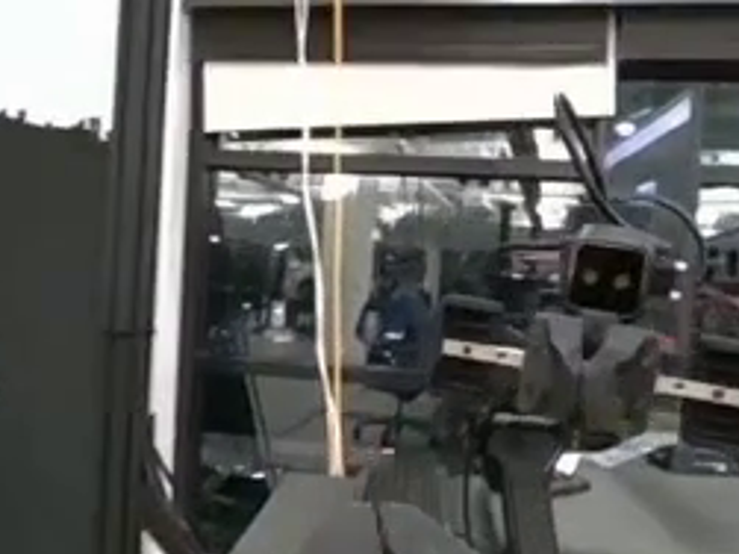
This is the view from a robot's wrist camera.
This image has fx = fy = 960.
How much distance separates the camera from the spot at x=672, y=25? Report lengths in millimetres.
3660 millimetres
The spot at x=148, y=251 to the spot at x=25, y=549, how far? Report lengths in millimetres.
2865 millimetres
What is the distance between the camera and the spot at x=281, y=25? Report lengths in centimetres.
389.8 centimetres
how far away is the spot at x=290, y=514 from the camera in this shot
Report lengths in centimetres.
137.8 centimetres
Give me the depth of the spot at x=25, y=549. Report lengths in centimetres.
325.4 centimetres
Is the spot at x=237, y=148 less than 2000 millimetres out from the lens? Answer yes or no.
no
